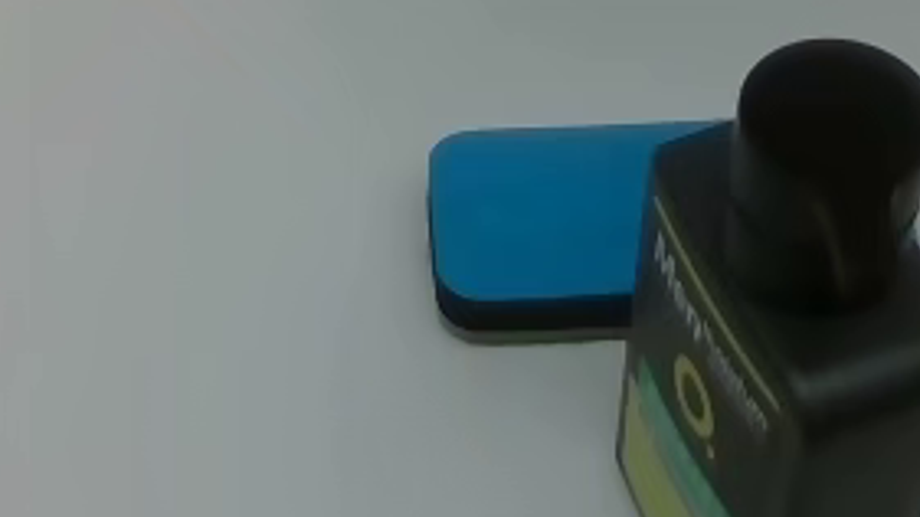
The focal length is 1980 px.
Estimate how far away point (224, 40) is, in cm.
49.2
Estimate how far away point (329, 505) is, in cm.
41.9
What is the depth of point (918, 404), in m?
0.33
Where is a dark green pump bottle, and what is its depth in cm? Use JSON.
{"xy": [803, 351], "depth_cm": 32.4}
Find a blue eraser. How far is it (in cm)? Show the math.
Pixel: (535, 204)
Opposite edges: (569, 129), (569, 335)
Span in pixels = 335 - 129 = 206 px
Actual span: about 5.0 cm
Depth = focal length * actual span / span in pixels = 1980 * 5.0 / 206 = 48.1 cm
